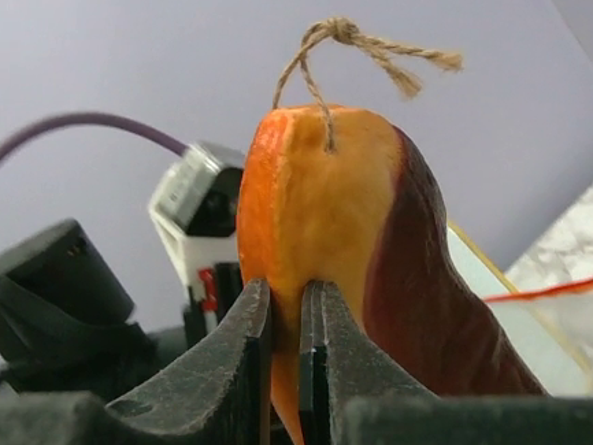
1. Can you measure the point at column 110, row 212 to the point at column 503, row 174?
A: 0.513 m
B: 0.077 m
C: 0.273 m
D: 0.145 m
A
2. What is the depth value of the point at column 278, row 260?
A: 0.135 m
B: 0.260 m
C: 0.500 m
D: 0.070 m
A
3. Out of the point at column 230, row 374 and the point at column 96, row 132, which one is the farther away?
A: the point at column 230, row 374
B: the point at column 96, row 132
B
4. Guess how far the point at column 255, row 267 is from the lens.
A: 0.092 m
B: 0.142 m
B
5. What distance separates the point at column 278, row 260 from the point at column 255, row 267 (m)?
0.009 m
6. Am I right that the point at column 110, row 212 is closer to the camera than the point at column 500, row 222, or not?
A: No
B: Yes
B
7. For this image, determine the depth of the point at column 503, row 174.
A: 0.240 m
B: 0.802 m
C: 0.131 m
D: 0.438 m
B
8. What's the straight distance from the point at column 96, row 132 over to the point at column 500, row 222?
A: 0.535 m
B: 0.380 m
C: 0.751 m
A
